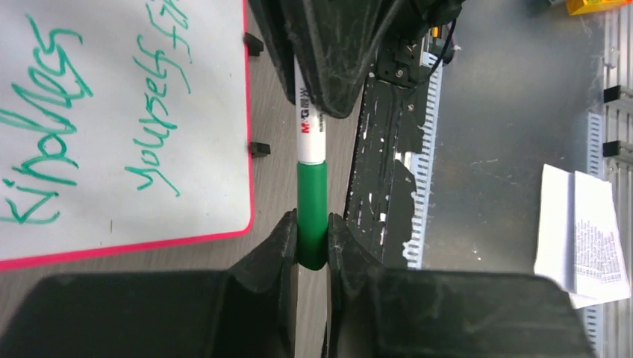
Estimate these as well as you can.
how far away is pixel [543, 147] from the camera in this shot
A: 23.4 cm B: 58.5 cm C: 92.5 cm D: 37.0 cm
B

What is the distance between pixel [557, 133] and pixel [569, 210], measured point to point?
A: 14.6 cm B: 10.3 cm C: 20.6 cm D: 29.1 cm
A

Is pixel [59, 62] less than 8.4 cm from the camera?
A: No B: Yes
A

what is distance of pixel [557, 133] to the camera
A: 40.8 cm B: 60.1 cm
B

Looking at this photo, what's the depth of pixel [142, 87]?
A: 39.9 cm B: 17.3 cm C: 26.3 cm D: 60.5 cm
C

